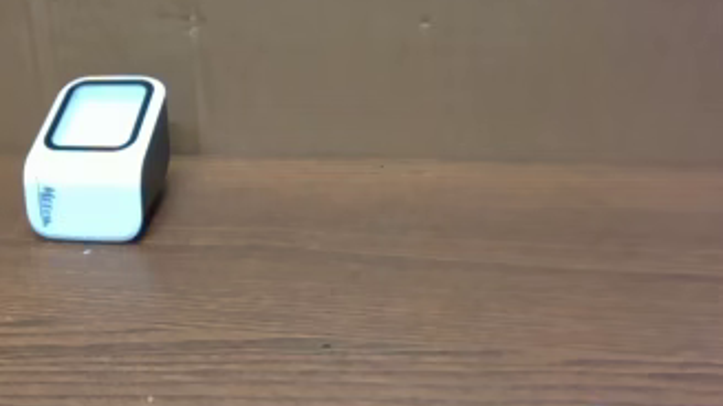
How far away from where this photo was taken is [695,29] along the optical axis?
1.967 ft

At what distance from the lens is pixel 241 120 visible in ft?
2.10

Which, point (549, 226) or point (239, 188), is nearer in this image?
point (549, 226)

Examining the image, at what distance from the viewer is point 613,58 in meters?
0.61

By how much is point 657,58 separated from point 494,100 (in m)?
0.12

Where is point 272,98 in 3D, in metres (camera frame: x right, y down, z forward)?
(-0.080, -0.093, 0.630)

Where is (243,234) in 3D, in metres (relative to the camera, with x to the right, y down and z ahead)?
(-0.088, 0.024, 0.521)

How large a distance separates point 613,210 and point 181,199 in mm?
326

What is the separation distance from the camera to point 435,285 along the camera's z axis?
18.56 inches

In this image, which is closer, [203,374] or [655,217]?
[203,374]

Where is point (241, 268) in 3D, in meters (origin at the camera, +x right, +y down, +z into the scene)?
(-0.082, 0.044, 0.481)

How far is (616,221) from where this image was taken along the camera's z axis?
0.55 metres

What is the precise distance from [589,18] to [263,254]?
1.043 ft

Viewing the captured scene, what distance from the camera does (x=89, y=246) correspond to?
501 mm

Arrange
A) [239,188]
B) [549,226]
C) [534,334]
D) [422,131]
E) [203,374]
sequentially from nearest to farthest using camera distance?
[203,374], [534,334], [549,226], [239,188], [422,131]

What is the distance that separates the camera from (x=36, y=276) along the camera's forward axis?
459mm

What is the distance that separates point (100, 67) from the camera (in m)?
0.62

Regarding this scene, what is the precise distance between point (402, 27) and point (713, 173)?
271 mm

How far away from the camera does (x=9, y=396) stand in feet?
1.18

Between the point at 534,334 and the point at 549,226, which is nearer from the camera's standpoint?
the point at 534,334

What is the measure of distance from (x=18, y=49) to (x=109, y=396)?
1.295ft

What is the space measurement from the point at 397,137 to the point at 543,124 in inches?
4.67

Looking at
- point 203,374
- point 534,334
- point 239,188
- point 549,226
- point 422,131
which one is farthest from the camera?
point 422,131
